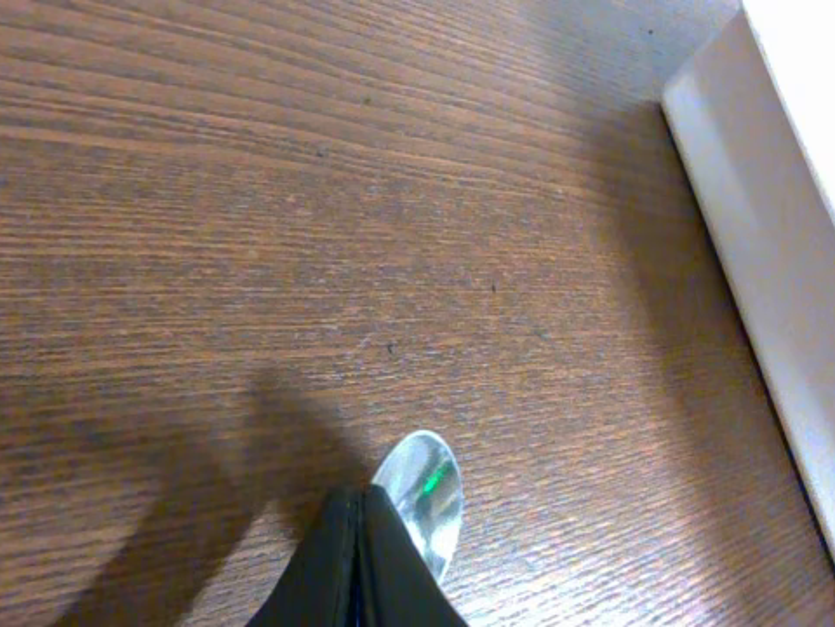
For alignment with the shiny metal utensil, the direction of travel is right.
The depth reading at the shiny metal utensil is 4.9 in.
